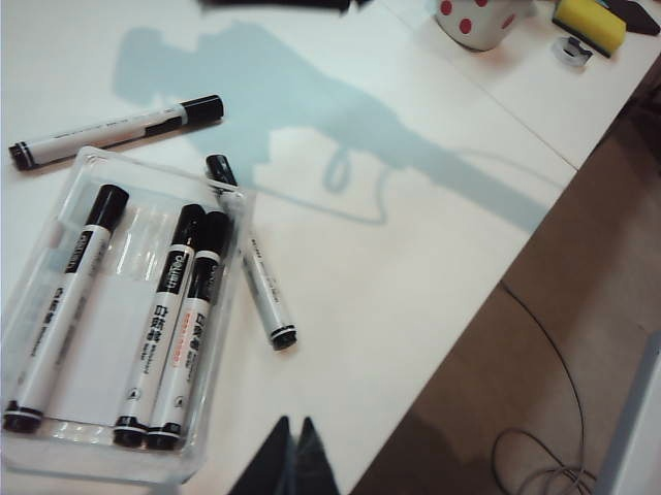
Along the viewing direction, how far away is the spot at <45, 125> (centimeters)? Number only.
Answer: 32.2
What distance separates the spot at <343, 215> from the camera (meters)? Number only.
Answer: 0.369
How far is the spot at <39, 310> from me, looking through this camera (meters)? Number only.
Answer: 0.247
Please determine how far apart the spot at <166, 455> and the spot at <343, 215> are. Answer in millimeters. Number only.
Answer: 212
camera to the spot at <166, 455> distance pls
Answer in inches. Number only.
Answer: 8.5
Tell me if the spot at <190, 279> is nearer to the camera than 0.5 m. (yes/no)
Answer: Yes
